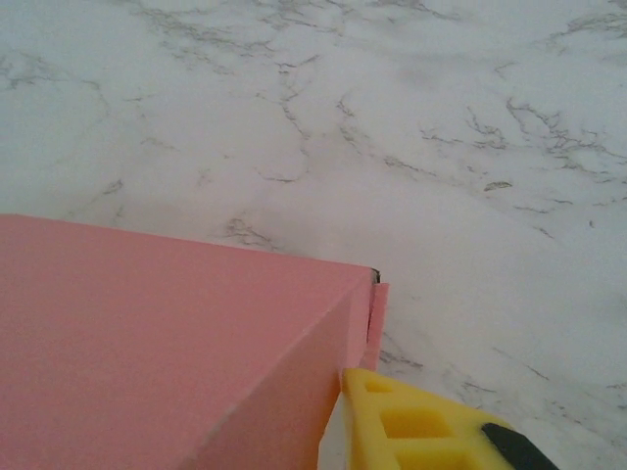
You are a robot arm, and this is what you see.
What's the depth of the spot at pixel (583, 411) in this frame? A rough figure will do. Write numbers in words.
six inches
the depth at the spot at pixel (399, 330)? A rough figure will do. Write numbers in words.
seven inches
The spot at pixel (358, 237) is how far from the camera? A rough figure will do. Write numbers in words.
eight inches
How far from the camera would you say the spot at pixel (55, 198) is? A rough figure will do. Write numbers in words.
nine inches
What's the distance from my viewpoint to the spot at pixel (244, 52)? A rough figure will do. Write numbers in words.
eleven inches
